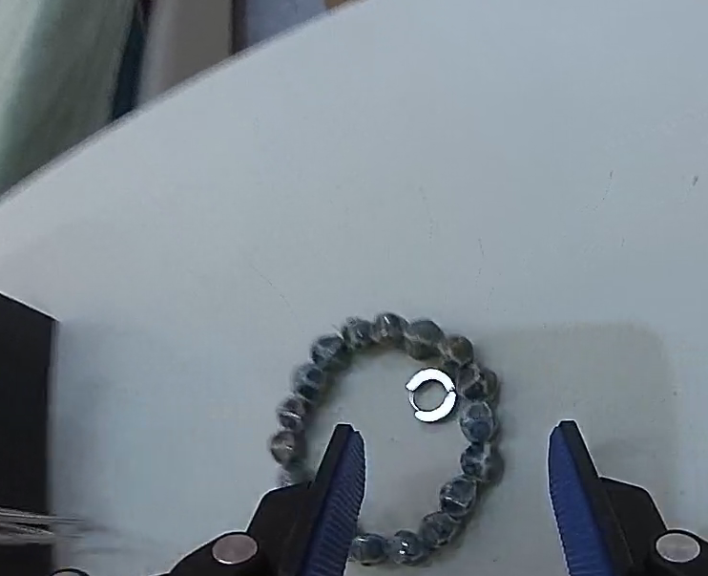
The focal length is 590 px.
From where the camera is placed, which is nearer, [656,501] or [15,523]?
[656,501]

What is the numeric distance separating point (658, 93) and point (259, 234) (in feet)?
0.444

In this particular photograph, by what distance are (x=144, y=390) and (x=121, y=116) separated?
426 millimetres

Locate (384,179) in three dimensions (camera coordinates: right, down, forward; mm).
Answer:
(9, -34, 181)

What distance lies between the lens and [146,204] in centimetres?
22.8

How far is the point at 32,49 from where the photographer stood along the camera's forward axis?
0.414 m

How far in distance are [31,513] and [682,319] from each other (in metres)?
0.226

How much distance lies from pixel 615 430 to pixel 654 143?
8.1 centimetres

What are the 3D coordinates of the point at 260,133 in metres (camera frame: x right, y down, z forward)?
(-0.036, -0.057, 0.214)

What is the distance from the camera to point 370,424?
0.155 metres

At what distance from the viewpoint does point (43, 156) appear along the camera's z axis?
0.396 m

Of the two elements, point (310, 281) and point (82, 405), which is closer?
point (310, 281)

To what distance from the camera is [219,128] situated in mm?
225

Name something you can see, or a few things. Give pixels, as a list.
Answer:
- beaded bracelet [385, 444]

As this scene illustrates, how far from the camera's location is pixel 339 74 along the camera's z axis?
0.208 meters

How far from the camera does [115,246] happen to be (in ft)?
0.747

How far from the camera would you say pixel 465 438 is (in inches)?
5.59

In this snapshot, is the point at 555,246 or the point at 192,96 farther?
the point at 192,96
